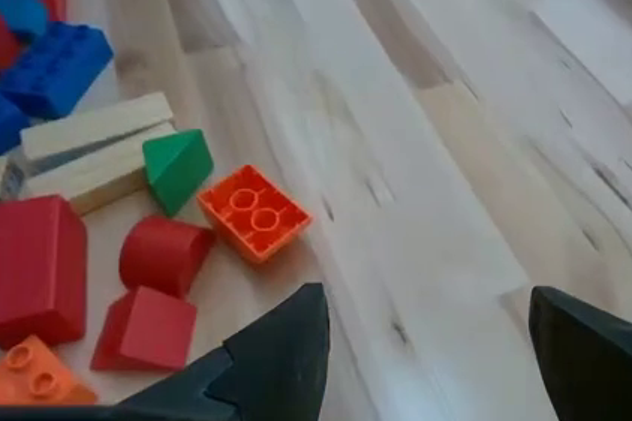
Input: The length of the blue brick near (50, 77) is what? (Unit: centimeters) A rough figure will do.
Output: 7 cm.
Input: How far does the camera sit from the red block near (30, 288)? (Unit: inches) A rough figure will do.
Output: 8 in.
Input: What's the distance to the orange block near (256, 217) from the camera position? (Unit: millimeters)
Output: 234 mm.
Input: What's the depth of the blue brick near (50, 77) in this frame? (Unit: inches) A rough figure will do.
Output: 11 in.
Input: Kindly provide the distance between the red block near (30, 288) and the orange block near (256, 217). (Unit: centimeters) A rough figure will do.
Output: 9 cm.
